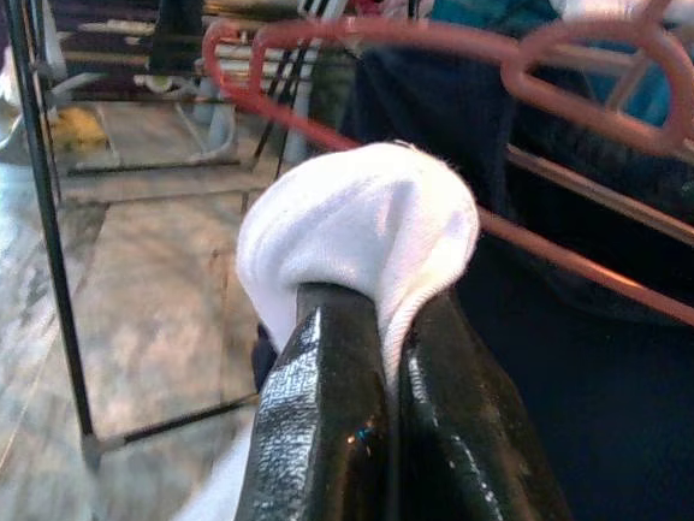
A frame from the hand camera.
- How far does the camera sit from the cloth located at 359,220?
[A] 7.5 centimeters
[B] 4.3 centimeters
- A
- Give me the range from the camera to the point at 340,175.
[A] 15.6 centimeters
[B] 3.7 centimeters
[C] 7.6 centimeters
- C
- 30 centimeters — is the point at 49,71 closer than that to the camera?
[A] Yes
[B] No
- B
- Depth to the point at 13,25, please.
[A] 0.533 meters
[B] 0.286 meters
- A
